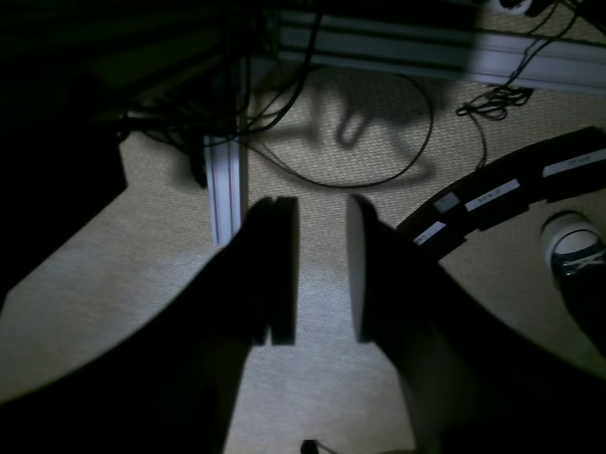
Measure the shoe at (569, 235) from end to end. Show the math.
Actual span ≈ 12.8 cm
Endpoints: (563, 212), (580, 272)
Span in the image = √((580 - 563)² + (272 - 212)²) = 62 px
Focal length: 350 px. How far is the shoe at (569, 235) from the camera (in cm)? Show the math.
Distance from the camera = focal length × actual span / span in the image = 350 × 12.8 / 62 = 72.3 cm
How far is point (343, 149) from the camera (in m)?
0.70
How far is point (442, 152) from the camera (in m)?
0.69
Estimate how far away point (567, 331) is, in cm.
93.5
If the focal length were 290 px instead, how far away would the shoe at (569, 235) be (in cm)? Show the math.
Distance from the camera = focal length × actual span / span in the image = 290 × 12.8 / 62 = 59.9 cm
